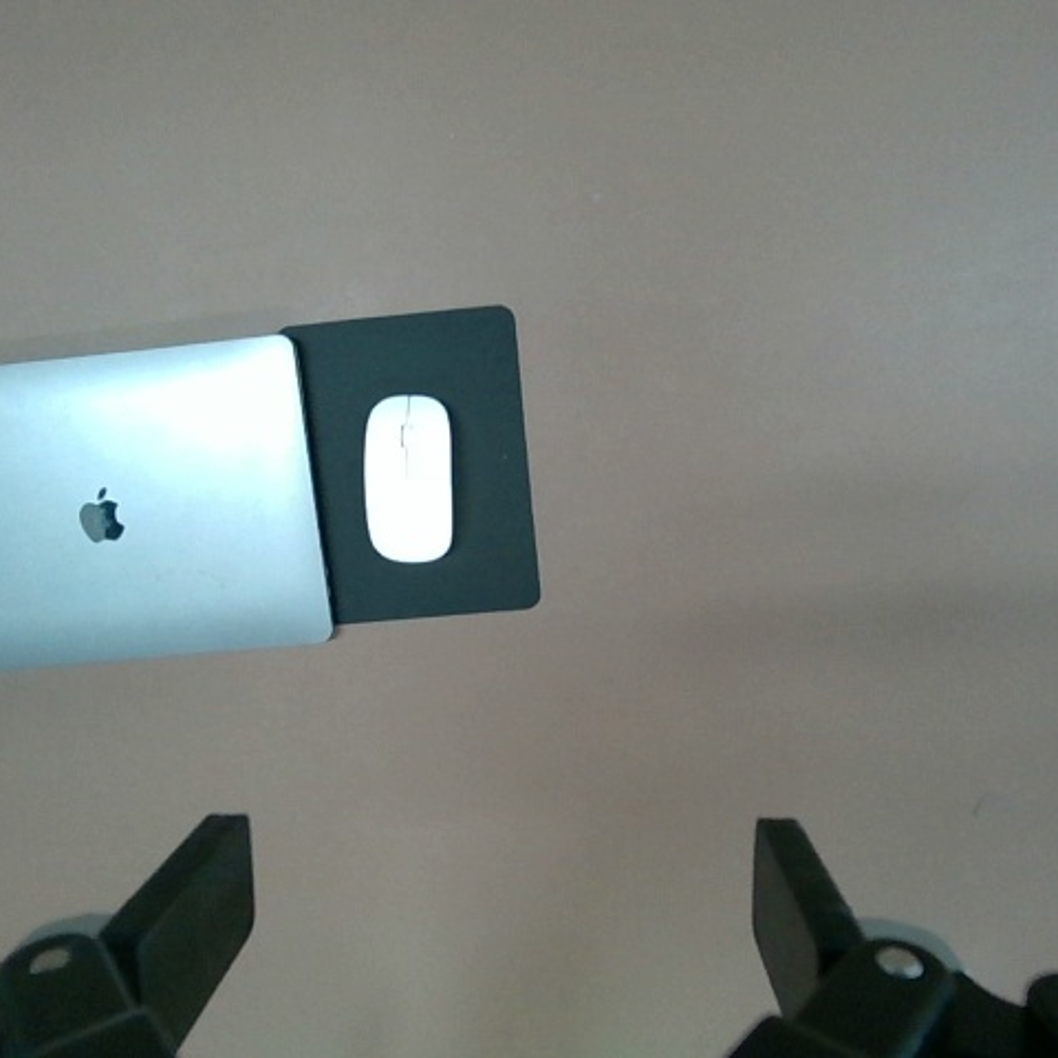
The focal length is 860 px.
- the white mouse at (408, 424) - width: 58 mm
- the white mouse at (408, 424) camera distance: 567 mm
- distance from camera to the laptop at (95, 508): 583 mm
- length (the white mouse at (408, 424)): 113 mm
